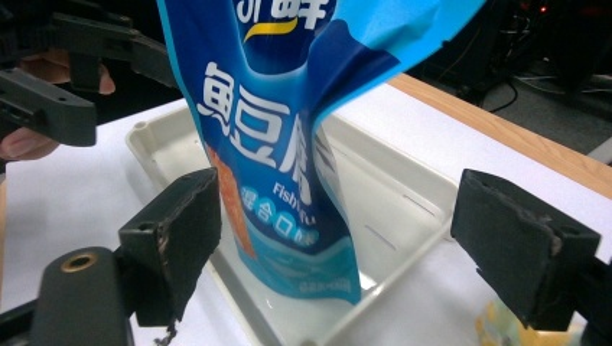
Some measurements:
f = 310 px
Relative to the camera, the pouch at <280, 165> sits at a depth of 0.164m.
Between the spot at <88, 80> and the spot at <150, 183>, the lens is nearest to the spot at <88, 80>.
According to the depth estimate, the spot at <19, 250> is 0.292m from the camera.
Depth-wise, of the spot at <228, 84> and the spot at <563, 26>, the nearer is the spot at <228, 84>.
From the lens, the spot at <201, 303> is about 0.246m away.
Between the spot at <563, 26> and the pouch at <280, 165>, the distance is 2.127m.
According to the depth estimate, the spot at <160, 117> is 0.377m from the camera.
